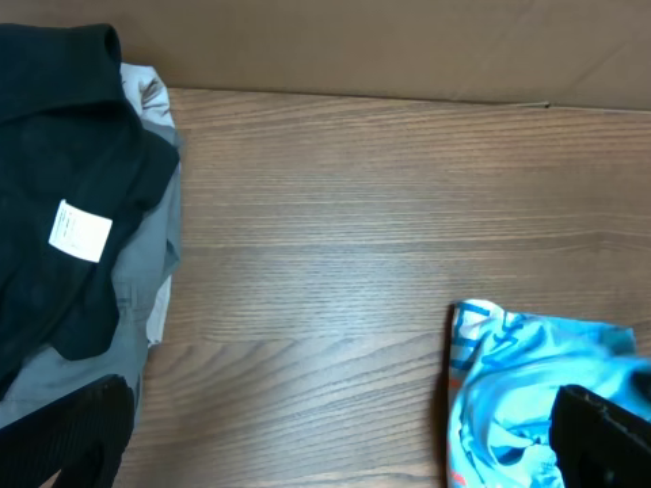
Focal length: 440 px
The answer for where the black cloth at [27, 136] is vertically in the image relative to the small white tag at [79, 232] is up.
Keeping the gripper fixed, to line up with it the black cloth at [27, 136] would have to be pushed in this view to the right.
As seen in the photo, from the small white tag at [79, 232] the gripper is off to the right.
